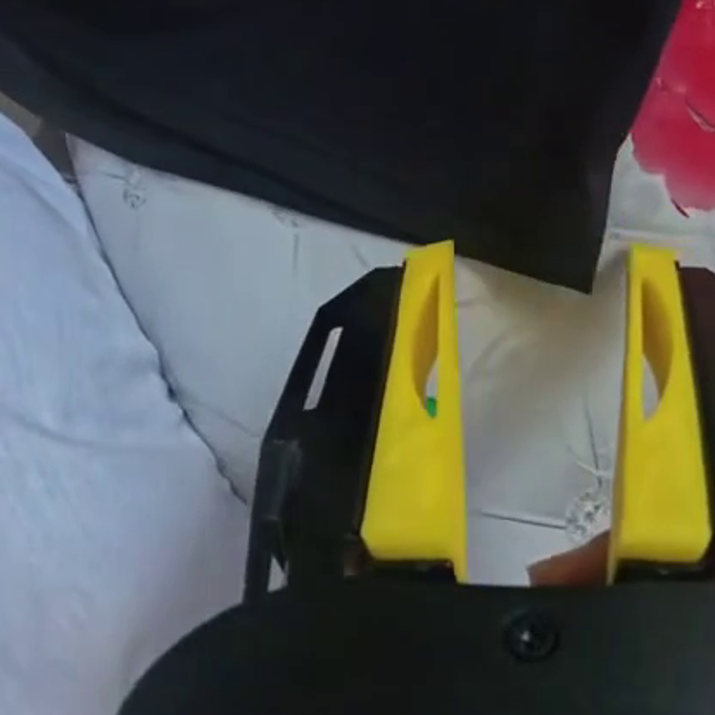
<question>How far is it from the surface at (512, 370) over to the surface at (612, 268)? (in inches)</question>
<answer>2.3</answer>
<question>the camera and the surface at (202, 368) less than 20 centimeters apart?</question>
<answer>no</answer>
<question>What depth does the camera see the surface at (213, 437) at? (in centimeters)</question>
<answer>27.8</answer>
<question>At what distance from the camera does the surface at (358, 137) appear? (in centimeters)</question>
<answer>21.5</answer>
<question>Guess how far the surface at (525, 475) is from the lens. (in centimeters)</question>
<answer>19.1</answer>
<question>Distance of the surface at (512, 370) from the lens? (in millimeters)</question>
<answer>190</answer>
